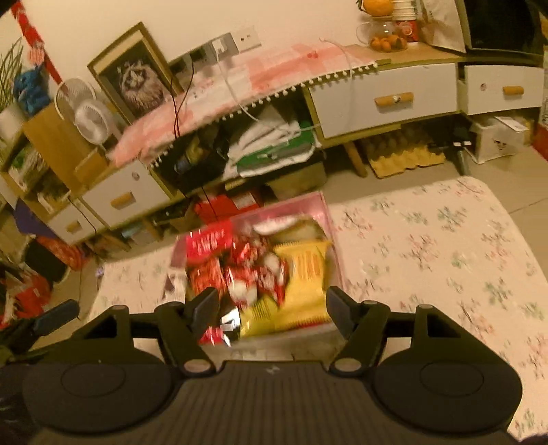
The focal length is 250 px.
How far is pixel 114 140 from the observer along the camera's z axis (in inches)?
32.66

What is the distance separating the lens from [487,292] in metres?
0.207

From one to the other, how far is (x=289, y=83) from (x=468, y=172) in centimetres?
63.8

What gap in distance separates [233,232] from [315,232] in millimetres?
99

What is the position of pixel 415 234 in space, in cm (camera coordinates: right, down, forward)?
(18.7, 0.2, 29.7)

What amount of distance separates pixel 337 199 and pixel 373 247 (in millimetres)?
535

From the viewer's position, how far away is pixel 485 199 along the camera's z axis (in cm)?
27.7

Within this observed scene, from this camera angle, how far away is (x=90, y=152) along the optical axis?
785mm

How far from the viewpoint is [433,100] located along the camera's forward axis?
561 millimetres

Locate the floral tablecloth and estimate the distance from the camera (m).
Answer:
(428, 246), 0.277 m

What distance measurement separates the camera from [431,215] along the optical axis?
30.3cm

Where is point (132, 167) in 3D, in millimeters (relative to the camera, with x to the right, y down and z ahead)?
(-456, -213, 725)

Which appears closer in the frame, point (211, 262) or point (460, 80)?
point (211, 262)

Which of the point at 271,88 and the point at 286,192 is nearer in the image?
the point at 271,88

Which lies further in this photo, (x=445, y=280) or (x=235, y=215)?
(x=235, y=215)

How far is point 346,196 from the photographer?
81.5 centimetres

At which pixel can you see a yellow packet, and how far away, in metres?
(303, 270), 0.260 metres

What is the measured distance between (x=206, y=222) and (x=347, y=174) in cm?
54.4

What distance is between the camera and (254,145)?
0.721m
